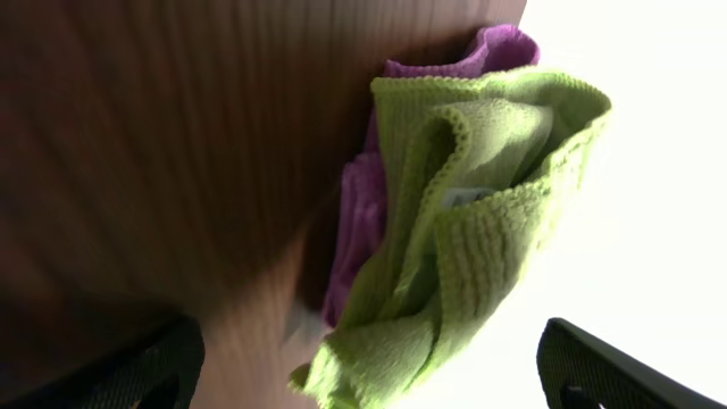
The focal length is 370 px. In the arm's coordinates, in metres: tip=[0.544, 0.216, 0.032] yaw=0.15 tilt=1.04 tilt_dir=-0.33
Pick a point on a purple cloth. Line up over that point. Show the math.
Purple cloth: at (365, 197)
Spot straight below the gripper: (363, 335)
Error right in the image ~ 0.040 m
Error up in the image ~ 0.002 m
Image right, in the arm's axes = (cos(yaw), sin(yaw)) = (cos(0.15), sin(0.15)) = (0.989, 0.149)
Image up, in the arm's axes = (-sin(yaw), cos(yaw)) = (-0.149, 0.989)
Move = error right * image right + error up * image up = 0.040 * (0.989, 0.149) + 0.002 * (-0.149, 0.989) = (0.039, 0.008) m
Goal = tip + move = (0.544, 0.216) + (0.039, 0.008) = (0.583, 0.224) m
Distance to move = sqrt(0.039**2 + 0.008**2) = 0.040 m
Lined up before the move (within 0.02 m)? 0.040 >= 0.02, so no
